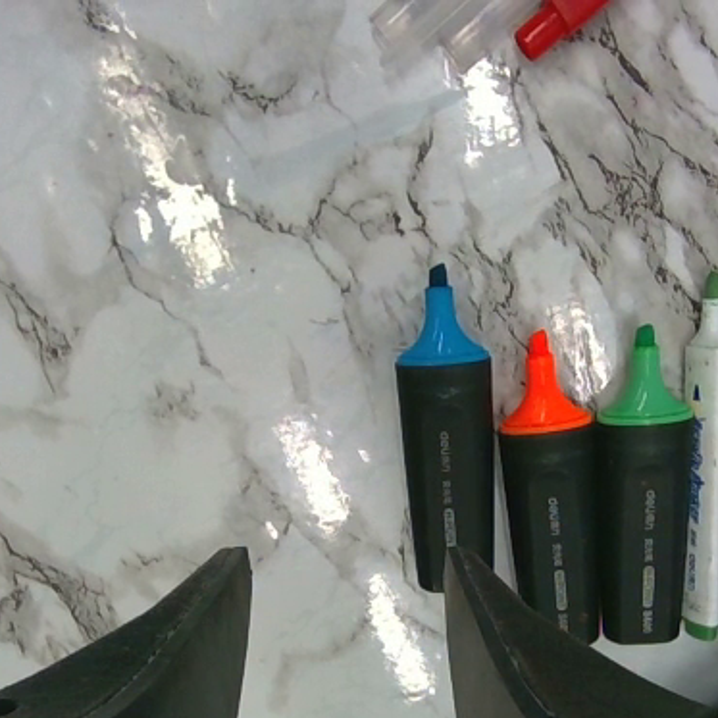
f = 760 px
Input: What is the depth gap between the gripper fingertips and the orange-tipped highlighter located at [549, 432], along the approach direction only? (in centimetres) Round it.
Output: Around 6cm.
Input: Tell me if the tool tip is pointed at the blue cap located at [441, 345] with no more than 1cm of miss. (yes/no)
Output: No.
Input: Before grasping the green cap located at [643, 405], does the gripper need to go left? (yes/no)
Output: No.
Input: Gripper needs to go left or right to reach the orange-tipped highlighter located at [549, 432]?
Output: Right.
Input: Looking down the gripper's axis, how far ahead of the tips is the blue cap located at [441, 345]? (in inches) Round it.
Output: Around 3in.
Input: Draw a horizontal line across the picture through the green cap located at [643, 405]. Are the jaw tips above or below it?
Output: Below.
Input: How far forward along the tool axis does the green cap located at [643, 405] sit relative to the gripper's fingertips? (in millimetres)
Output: Around 67mm.
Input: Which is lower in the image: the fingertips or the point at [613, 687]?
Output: The point at [613, 687].
